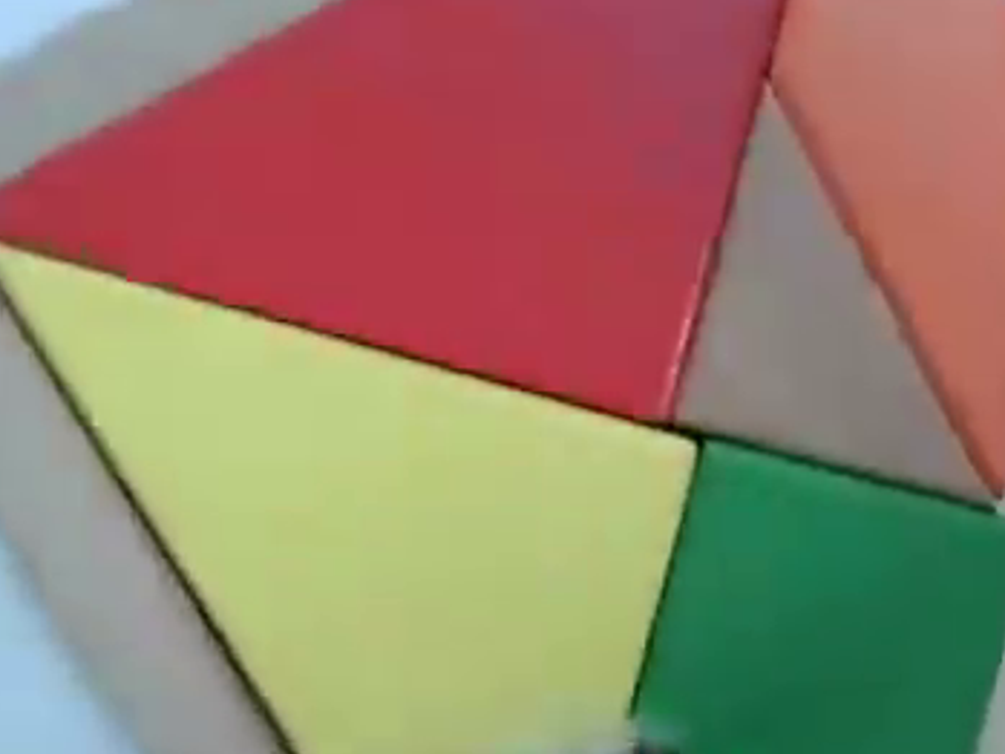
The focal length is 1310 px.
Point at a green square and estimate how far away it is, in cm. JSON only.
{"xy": [827, 648], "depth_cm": 12.4}
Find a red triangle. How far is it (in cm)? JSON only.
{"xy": [467, 156], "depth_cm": 11.8}
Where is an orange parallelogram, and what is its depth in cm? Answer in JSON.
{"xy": [943, 128], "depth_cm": 12.2}
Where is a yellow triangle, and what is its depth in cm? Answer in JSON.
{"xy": [384, 530], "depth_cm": 12.0}
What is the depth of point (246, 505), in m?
0.118
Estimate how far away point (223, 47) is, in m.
0.115
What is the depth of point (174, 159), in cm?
11.5
